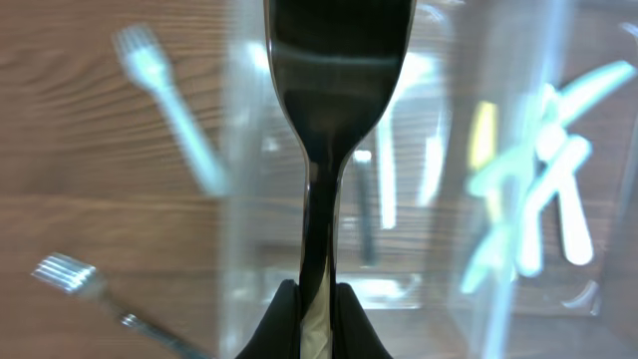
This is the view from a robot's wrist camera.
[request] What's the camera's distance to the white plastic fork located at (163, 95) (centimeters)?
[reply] About 27.6 centimetres
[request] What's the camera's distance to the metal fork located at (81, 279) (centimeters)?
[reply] About 30.1 centimetres
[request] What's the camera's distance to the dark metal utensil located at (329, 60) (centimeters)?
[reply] About 9.8 centimetres
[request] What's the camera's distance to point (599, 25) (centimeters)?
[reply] About 28.6 centimetres
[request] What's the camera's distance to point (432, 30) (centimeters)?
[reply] About 28.2 centimetres
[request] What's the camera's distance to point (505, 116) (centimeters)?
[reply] About 29.7 centimetres
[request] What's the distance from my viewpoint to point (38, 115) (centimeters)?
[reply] About 27.7 centimetres
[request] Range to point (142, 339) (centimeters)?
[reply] About 31.4 centimetres
